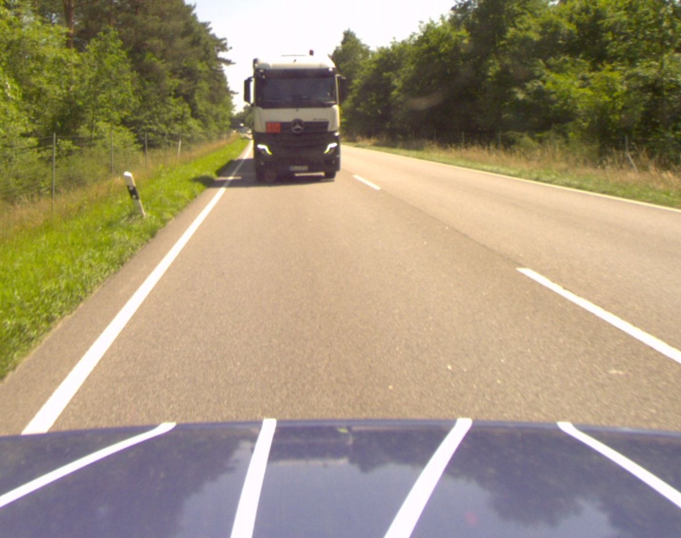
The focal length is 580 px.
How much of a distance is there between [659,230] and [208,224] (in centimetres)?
698

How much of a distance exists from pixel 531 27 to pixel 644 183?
22220 mm

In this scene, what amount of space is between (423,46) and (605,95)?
761 inches

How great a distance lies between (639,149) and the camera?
25834 millimetres

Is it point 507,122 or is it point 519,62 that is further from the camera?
point 507,122

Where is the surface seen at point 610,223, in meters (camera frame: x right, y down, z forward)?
(4.19, -0.79, 9.70)

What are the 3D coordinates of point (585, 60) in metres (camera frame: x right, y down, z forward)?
(12.52, -10.70, 29.68)

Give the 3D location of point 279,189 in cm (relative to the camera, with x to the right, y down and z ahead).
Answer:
(-163, -205, 1506)

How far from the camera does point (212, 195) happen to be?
1409 centimetres

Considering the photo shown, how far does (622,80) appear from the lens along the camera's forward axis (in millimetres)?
29613

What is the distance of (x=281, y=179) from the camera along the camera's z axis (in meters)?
17.7

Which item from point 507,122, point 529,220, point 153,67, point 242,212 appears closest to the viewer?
point 529,220

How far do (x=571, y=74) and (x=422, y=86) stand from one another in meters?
18.6

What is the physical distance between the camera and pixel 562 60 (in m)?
30.0

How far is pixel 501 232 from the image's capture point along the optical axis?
9.05 meters

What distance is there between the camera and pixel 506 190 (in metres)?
14.2

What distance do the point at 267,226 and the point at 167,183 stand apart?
8.23 metres

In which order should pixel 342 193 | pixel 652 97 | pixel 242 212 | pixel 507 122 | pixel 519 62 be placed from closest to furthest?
pixel 242 212 → pixel 342 193 → pixel 652 97 → pixel 519 62 → pixel 507 122

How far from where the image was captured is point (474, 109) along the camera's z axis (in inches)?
1825

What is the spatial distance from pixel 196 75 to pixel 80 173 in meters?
33.7

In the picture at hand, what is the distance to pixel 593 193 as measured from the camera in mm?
13207

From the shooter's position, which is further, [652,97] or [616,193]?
[652,97]

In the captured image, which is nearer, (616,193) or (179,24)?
(616,193)
